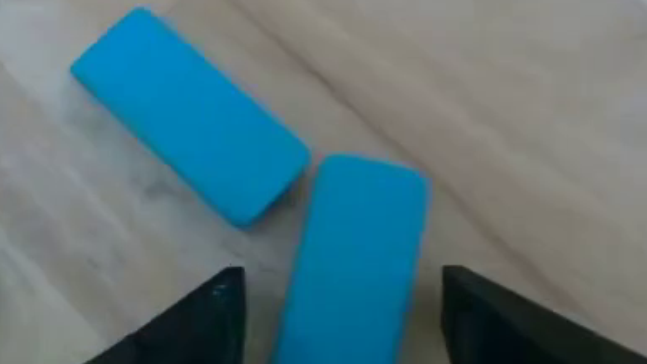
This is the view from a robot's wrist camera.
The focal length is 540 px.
In this image, the depth of point x=401, y=36 is roughly twelve centimetres.
The z-distance from the camera to point x=460, y=93 is twelve centimetres.
The segment joining point x=203, y=109 and point x=99, y=202 has a length of three centimetres.
The estimated distance from point x=401, y=36 to point x=460, y=93 is two centimetres.
In this image, the depth of point x=203, y=109 is roughly eleven centimetres.
